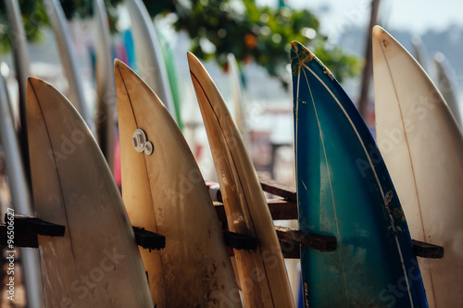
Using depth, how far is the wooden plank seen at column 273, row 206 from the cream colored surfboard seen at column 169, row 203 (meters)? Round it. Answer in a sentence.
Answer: The estimated distance from the cream colored surfboard seen at column 169, row 203 to the wooden plank seen at column 273, row 206 is 0.4 m.
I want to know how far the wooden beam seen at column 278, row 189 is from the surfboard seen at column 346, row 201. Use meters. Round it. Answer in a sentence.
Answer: From the wooden beam seen at column 278, row 189 to the surfboard seen at column 346, row 201 it is 0.4 m.
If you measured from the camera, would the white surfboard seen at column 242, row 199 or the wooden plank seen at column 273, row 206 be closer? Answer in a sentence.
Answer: Depth-wise, of the white surfboard seen at column 242, row 199 and the wooden plank seen at column 273, row 206, the nearer is the white surfboard.
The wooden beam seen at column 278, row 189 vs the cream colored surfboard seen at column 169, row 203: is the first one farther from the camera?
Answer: yes
